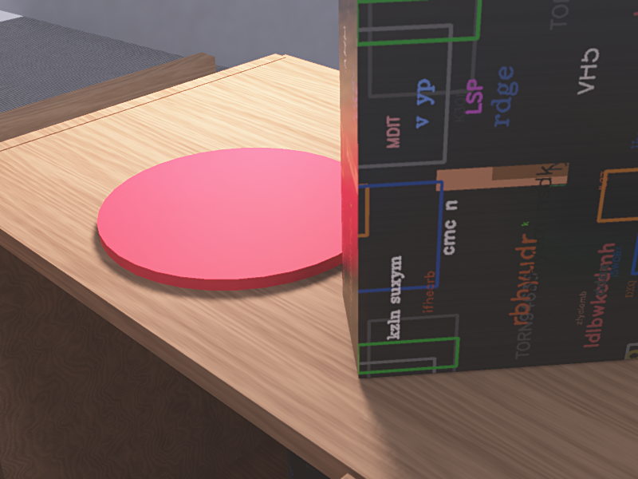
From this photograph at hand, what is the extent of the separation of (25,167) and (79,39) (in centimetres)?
441.3

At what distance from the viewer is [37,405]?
0.416m

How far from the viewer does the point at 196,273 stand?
0.266 meters

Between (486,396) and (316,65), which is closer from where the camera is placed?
(486,396)

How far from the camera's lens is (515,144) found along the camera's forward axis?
19.7 cm

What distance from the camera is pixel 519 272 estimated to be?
0.702 feet

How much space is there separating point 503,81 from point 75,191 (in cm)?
18.8

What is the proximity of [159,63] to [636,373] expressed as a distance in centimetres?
408.8

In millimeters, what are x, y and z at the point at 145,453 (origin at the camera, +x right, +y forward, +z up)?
(-94, 480, -116)

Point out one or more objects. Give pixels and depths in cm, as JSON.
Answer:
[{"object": "coaster", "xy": [227, 219], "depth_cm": 29.5}]

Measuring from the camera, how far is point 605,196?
20.6 centimetres

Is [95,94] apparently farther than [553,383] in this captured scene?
Yes

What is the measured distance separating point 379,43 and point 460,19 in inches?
0.68

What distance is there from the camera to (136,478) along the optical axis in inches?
18.96

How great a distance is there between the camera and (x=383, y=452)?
0.668ft

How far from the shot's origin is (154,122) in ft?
1.254

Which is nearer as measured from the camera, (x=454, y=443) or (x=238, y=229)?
(x=454, y=443)

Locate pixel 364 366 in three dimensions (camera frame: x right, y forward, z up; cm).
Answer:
(1.2, 22.4, -3.2)
